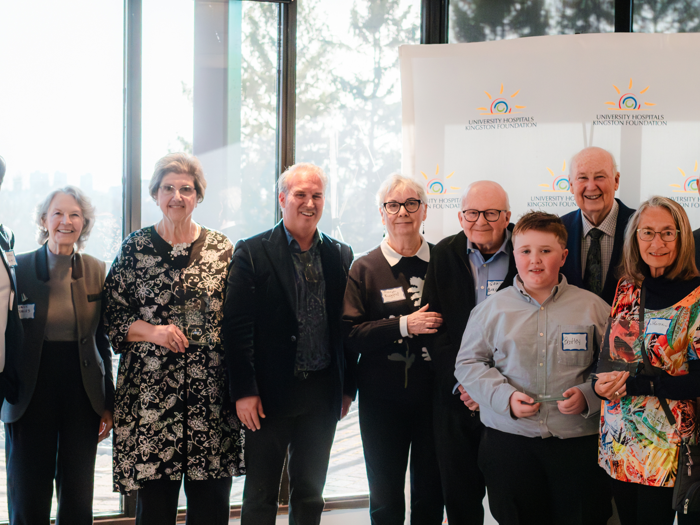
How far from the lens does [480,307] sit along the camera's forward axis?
234 cm

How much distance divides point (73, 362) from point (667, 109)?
10.6ft

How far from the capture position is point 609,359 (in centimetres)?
205

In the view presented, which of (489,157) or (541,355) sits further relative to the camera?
(489,157)

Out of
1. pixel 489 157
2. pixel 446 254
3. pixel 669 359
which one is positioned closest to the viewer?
pixel 669 359

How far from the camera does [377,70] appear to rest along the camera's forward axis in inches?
151

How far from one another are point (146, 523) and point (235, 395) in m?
0.66

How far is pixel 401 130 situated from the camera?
3.77m

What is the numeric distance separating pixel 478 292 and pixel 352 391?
2.73ft

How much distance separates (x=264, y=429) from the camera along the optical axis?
266 cm

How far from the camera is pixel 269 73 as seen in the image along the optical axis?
3.80 metres

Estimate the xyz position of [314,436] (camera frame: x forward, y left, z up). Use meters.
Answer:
(2.71, 0.15, -0.76)

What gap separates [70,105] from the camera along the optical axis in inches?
144

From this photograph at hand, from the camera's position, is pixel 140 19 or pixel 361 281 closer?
pixel 361 281

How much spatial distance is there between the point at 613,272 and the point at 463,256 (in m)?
0.60

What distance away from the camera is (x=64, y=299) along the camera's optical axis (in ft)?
9.26

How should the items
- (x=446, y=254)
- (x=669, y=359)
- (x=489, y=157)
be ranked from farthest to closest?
(x=489, y=157) > (x=446, y=254) > (x=669, y=359)

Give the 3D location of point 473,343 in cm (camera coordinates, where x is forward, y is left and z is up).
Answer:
(230, -47, -31)

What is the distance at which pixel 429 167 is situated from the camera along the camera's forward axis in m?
3.54

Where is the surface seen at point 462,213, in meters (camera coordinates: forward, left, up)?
(2.58, -0.48, 0.21)

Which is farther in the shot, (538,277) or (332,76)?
(332,76)

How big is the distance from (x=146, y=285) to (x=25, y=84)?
171cm

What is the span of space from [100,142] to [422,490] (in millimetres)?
2632
